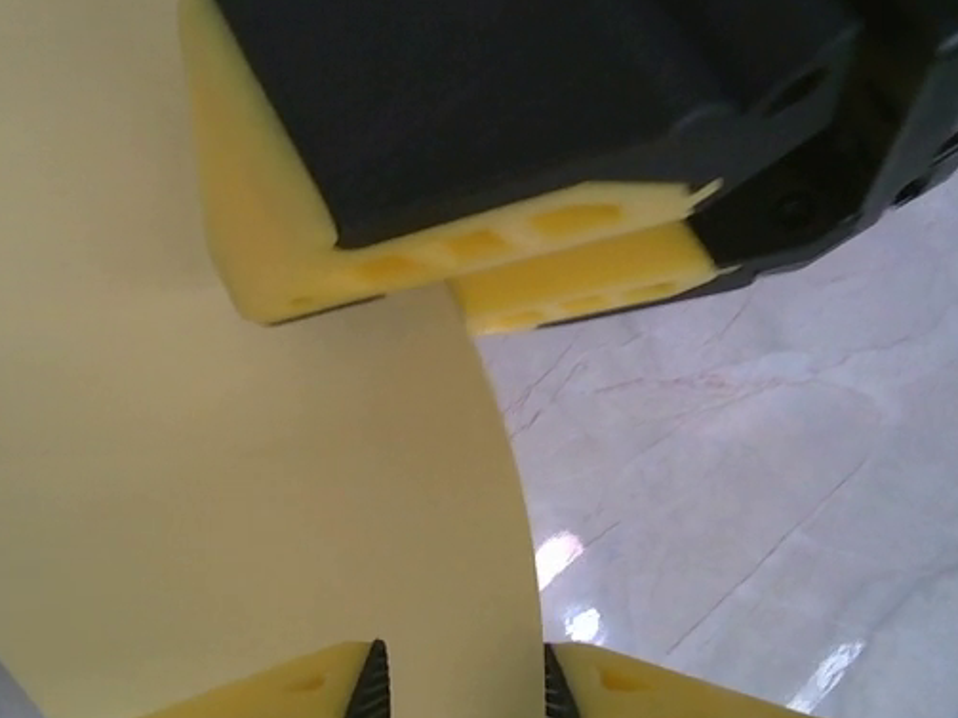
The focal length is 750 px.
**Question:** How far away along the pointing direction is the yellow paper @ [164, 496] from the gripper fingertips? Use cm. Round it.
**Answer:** 5 cm ahead.

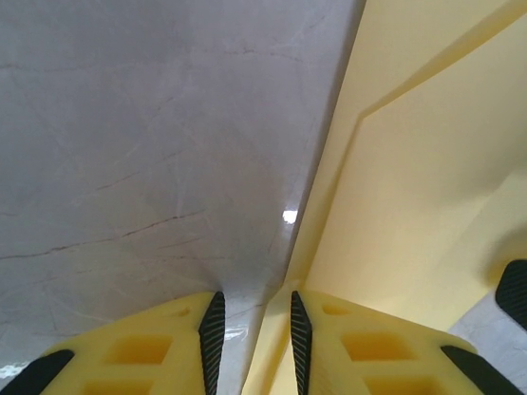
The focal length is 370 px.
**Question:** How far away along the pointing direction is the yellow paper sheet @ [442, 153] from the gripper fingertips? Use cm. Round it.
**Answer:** 2 cm ahead.

